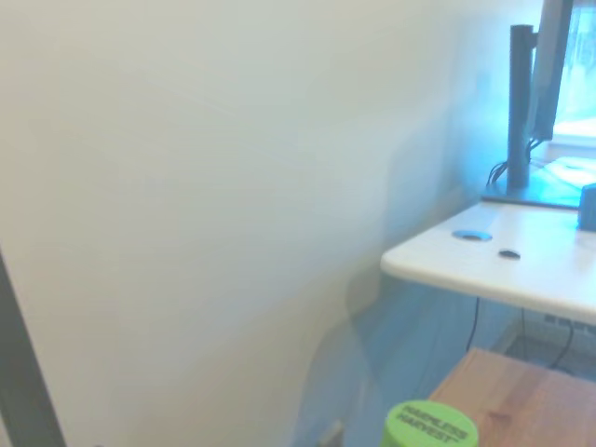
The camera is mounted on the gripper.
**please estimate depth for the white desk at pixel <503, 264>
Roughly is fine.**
The white desk at pixel <503, 264> sits about 88 cm away.

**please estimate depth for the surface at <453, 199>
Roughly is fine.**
The surface at <453, 199> sits about 136 cm away.

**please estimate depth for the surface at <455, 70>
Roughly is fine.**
The surface at <455, 70> sits about 123 cm away.

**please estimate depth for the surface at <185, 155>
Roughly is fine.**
The surface at <185, 155> sits about 63 cm away.

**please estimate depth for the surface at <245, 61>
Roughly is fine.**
The surface at <245, 61> sits about 68 cm away.

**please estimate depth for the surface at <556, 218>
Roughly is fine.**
The surface at <556, 218> sits about 114 cm away.

